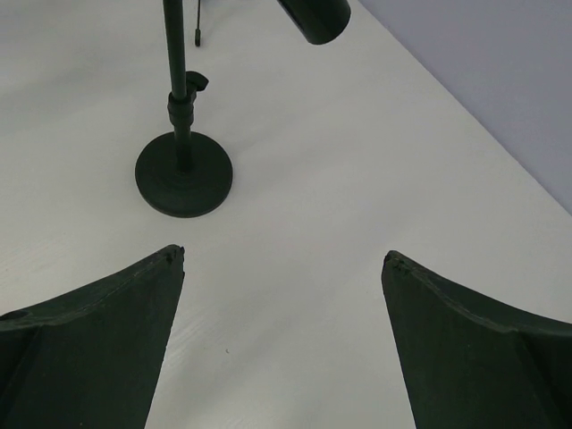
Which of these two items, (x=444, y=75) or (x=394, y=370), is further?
(x=444, y=75)

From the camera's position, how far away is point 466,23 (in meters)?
0.540

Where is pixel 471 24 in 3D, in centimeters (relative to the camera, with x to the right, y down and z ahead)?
(28.5, -29.3, 53.6)

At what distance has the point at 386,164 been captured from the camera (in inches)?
20.20

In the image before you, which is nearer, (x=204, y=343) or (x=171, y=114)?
(x=171, y=114)

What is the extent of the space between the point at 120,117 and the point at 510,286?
56.8 centimetres

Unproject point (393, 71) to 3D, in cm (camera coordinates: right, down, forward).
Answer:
(18.2, -24.4, 59.7)

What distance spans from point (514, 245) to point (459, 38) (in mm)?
337

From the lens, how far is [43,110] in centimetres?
42.0

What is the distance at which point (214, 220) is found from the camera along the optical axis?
1.369 feet

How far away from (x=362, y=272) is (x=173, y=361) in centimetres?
23.7

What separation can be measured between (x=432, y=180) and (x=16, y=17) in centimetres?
61.8

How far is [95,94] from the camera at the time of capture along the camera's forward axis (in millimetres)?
445

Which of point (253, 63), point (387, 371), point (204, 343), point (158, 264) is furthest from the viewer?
point (253, 63)

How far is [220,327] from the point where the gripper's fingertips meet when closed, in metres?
0.255

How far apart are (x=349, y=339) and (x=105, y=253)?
28.6cm

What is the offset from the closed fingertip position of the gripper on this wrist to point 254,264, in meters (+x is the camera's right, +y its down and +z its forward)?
(-0.036, 0.040, 0.258)

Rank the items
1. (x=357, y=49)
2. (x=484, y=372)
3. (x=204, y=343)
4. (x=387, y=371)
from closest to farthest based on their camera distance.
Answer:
(x=484, y=372), (x=204, y=343), (x=387, y=371), (x=357, y=49)

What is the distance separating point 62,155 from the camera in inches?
15.89

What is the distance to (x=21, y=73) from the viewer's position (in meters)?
0.432

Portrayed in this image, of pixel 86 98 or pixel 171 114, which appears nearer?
pixel 171 114

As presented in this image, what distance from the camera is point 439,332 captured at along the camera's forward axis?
0.093 metres

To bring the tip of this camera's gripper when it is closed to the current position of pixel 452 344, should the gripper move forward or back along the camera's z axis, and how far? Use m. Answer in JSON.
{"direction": "back", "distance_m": 0.064}

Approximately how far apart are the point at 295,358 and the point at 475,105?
0.515 meters

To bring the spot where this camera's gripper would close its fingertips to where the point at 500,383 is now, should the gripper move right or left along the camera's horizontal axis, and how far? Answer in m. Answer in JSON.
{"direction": "right", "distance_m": 0.044}

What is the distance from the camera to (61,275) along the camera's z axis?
355 millimetres

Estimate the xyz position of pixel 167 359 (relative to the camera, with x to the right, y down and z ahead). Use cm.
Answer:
(-12.0, 14.6, 34.9)
